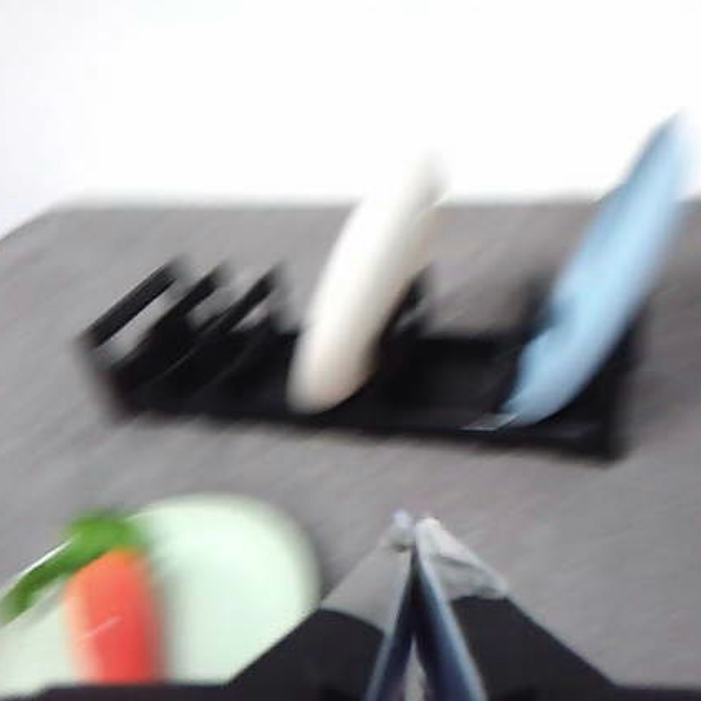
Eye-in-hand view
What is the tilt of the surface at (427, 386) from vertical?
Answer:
Approximately 88 degrees
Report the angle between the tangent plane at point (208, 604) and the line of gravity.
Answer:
Approximately 87 degrees
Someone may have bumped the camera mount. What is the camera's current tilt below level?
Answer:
Approximately 32 degrees
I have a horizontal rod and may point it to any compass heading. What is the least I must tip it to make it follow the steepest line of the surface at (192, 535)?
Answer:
Approximately 49 degrees
